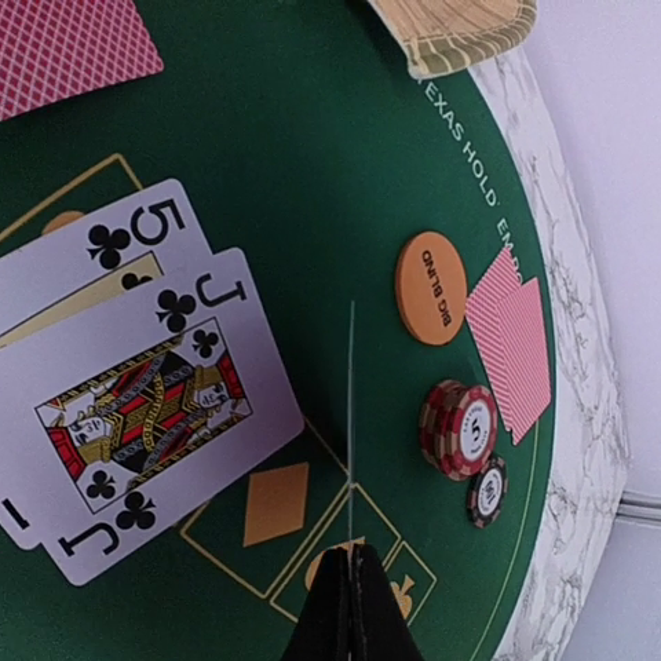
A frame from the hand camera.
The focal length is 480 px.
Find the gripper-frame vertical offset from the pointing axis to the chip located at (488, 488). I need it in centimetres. Down: 9 cm.
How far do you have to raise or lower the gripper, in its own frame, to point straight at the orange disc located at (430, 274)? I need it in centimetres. Up: 2 cm.
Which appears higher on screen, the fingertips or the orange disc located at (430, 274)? The orange disc located at (430, 274).
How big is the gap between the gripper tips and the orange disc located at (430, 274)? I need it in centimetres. 13 cm.
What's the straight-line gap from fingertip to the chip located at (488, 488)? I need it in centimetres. 17 cm.
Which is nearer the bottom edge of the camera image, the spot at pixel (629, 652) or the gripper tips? The spot at pixel (629, 652).
